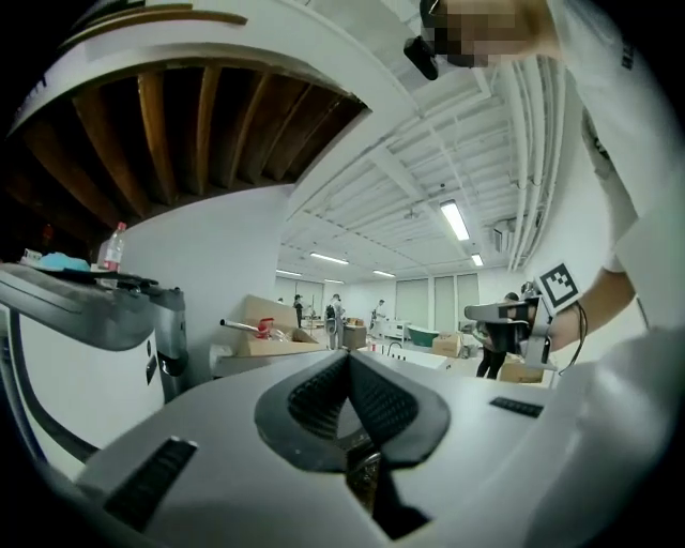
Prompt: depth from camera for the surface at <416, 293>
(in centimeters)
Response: 522.1 centimeters

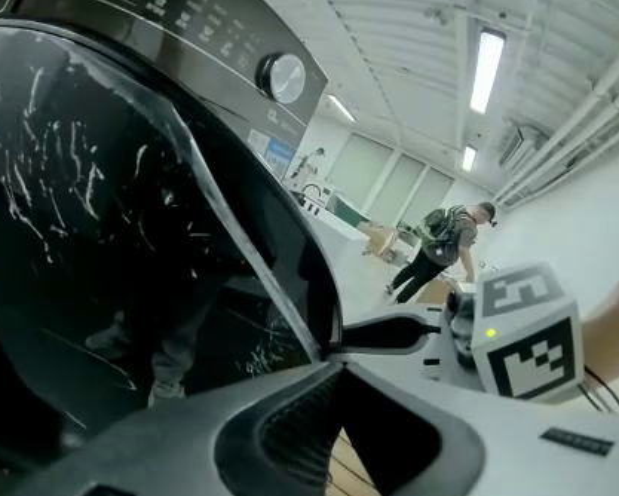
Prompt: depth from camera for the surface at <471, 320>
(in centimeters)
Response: 13.2 centimeters

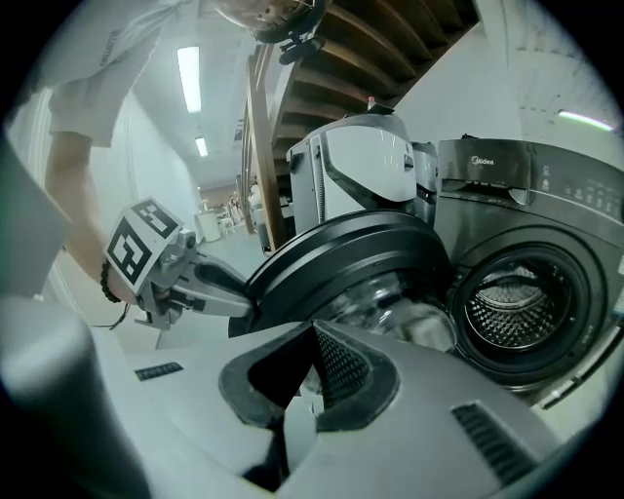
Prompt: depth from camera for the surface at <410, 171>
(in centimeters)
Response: 59.8 centimeters

